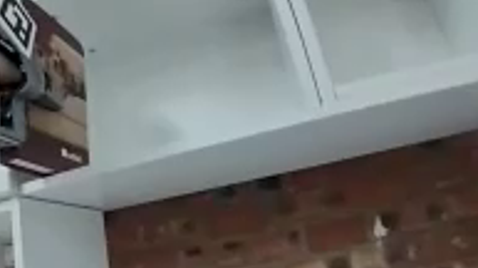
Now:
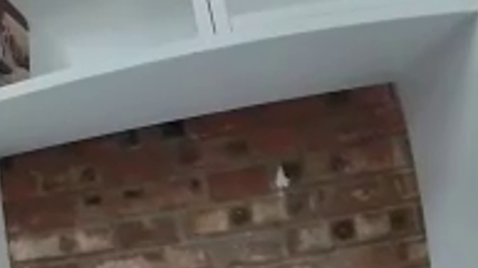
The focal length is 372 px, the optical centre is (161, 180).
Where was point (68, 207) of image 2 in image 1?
[168, 257]
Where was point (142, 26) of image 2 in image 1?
[237, 84]
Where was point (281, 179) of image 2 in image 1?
[378, 229]
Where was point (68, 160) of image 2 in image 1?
[168, 213]
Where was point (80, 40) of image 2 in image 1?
[185, 106]
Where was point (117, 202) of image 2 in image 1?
[217, 253]
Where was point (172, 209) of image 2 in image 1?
[270, 261]
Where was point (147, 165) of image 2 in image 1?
[246, 217]
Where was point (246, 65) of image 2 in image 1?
[348, 128]
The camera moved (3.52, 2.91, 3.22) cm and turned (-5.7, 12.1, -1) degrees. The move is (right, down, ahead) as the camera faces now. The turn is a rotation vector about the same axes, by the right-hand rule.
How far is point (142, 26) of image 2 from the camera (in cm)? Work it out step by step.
Same point in image 1: (237, 84)
Lens distortion: too large to triangulate
Depth by eye: about 61.6 cm
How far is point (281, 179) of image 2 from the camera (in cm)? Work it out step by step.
Same point in image 1: (378, 229)
Lens distortion: too large to triangulate
Depth by eye: about 61.8 cm
